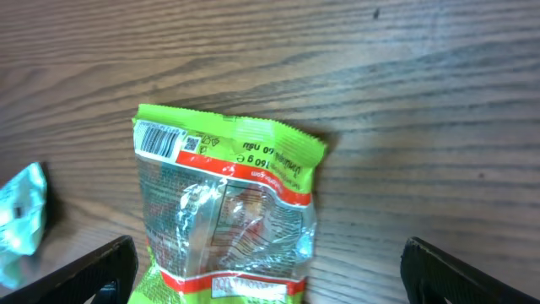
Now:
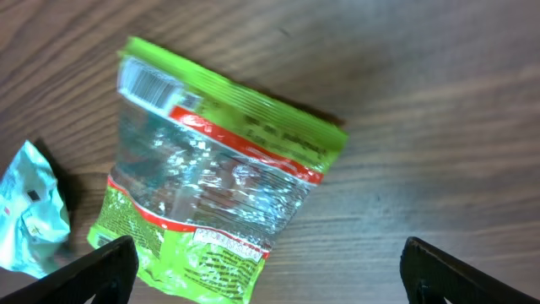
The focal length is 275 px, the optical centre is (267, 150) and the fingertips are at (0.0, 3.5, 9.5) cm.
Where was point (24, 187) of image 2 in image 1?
[14, 202]
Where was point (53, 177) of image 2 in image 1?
[43, 198]
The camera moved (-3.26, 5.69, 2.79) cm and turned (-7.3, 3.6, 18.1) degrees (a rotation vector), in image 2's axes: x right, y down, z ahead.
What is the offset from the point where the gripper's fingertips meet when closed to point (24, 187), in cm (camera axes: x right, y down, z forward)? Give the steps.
Same point in image 1: (14, 202)
Lens distortion: small
Without the rotation = (14, 202) rotated by (7.3, -3.6, -18.1) degrees = (15, 249)
Shift in y = 249 − 187 = 62 px
Pixels from centre = 249 − 150 = 99 px
Depth = (focal length × move down − pixels from centre × move ahead) / shift = (275 × 5.69 − 99 × 2.79) / 62 = (1564.75 − 276.21) / 62 = 1288.54 / 62 = 20.8 cm
Right of the camera ≈ -18.7 cm
Down from the camera ≈ 2.7 cm
Offset = (right, down, depth) − fingertips = (-18.7, 2.7, 20.8) − (0.0, 3.5, 9.5) = (-18.7, -0.8, 11.3) cm
Between the fingers? no
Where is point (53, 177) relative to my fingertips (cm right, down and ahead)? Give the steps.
Same point in image 1: (43, 198)
Lens distortion: small
Without the rotation = (43, 198) rotated by (7.3, -3.6, -18.1) degrees = (42, 236)
Shift in y = 236 − 177 = 59 px
Pixels from centre = 236 − 150 = 86 px
Depth = (focal length × move down − pixels from centre × move ahead) / shift = (275 × 5.69 − 86 × 2.79) / 59 = (1564.75 − 239.94) / 59 = 1324.81 / 59 = 22.5 cm
Right of the camera ≈ -17.8 cm
Down from the camera ≈ 2.2 cm
Offset = (right, down, depth) − fingertips = (-17.8, 2.2, 22.5) − (0.0, 3.5, 9.5) = (-17.8, -1.3, 13.0) cm
Between the fingers? no
